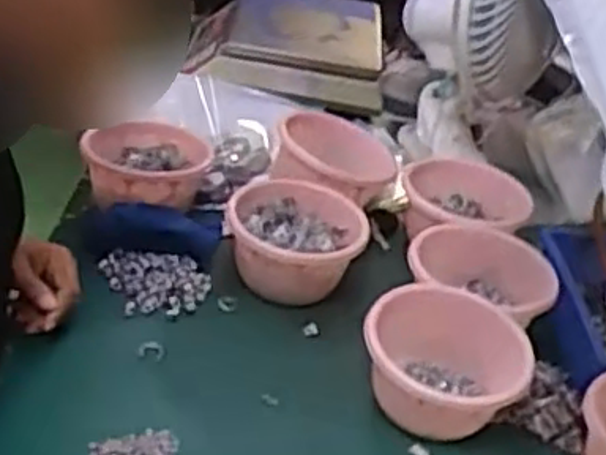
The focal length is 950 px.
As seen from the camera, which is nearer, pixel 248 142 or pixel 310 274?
pixel 310 274

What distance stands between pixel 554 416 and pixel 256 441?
0.293 meters

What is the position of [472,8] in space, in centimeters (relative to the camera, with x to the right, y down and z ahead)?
(20.1, -26.0, 114.7)

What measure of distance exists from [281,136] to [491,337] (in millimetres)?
371

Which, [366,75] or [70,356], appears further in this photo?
[366,75]

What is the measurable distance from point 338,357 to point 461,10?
0.482 metres

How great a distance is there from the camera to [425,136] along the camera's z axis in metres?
1.341

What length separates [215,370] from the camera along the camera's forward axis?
2.973 feet

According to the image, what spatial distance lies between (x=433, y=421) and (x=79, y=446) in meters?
0.311

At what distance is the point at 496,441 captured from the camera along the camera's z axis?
90.3 centimetres

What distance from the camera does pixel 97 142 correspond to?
43.28 inches

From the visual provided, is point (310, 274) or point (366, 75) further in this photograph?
point (366, 75)

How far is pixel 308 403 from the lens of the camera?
894 millimetres

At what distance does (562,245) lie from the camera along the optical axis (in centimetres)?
109.5

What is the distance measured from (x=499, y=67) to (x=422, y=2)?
0.482 ft

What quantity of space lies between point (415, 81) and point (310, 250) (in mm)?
528

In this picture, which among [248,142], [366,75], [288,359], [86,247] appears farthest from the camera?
[366,75]

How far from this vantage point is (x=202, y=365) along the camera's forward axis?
90.7 cm

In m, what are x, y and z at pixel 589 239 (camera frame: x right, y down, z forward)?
(0.323, 0.013, 1.101)

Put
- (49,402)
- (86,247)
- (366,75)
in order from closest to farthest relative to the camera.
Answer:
(49,402)
(86,247)
(366,75)

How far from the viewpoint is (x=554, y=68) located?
1.280 meters

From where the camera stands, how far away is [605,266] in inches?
43.27

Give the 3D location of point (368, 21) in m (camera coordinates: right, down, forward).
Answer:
(0.097, -0.309, 1.436)
